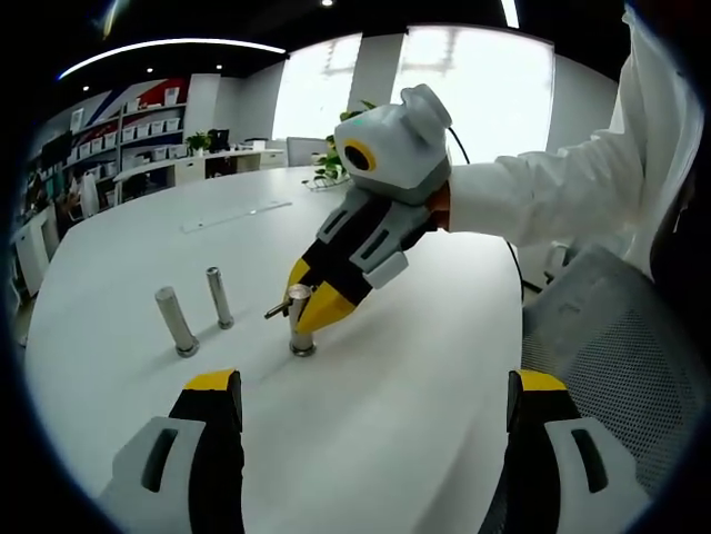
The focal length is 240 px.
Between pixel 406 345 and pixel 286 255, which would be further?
pixel 286 255

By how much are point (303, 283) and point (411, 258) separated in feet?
0.835

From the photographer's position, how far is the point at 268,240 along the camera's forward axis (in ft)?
1.235

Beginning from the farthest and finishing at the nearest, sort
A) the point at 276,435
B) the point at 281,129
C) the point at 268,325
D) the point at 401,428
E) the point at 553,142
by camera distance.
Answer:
the point at 281,129
the point at 553,142
the point at 268,325
the point at 401,428
the point at 276,435

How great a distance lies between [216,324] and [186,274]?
0.403 feet

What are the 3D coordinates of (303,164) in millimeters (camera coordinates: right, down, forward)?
(-509, -807, 1586)

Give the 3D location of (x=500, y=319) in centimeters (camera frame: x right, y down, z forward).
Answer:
(17.9, 6.7, 28.9)

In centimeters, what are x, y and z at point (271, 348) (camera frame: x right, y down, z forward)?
(-9.2, 7.1, 19.5)

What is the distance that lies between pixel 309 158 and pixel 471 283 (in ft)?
5.451

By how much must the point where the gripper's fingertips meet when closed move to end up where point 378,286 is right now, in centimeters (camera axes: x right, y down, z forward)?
(0.1, -4.8, 5.4)

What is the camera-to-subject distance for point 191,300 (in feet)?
0.712

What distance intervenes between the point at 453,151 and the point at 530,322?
2360 mm

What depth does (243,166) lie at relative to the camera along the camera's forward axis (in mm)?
2883

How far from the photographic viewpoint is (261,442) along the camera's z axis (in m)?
0.119

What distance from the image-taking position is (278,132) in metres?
3.430

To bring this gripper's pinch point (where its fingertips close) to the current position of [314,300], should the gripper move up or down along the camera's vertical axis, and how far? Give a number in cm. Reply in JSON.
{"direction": "up", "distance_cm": 3.7}

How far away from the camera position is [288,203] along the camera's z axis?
57.0 cm

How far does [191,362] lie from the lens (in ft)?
0.508

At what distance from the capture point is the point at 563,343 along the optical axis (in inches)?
8.73

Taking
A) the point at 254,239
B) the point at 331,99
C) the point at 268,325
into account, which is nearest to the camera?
the point at 268,325

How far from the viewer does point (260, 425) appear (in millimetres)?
131

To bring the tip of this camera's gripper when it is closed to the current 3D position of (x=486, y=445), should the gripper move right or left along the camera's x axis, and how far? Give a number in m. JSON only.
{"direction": "right", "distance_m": 0.090}

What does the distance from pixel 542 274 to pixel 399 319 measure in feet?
7.880

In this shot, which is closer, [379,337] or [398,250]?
[398,250]

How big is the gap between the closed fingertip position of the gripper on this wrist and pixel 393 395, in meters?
0.077

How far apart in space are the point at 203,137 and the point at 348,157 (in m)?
3.375

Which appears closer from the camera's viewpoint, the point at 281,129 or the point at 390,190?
the point at 390,190
